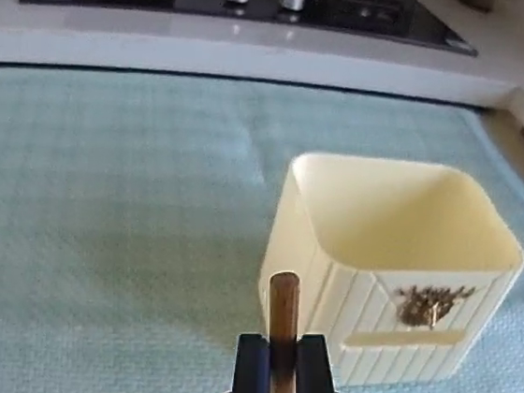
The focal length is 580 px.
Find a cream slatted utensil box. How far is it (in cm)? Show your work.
Location: (402, 254)
Opposite edges: (380, 383), (402, 161)
Size in pixels = √((402 − 380)² + (383 − 161)²) = 223 px
Physical size ≈ 17.4 cm
Depth = focal length × physical size ÷ size in pixels = 580 × 17.4 ÷ 223 = 45.3 cm
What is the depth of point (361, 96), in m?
0.804
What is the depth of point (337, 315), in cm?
36.7
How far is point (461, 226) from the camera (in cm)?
44.6
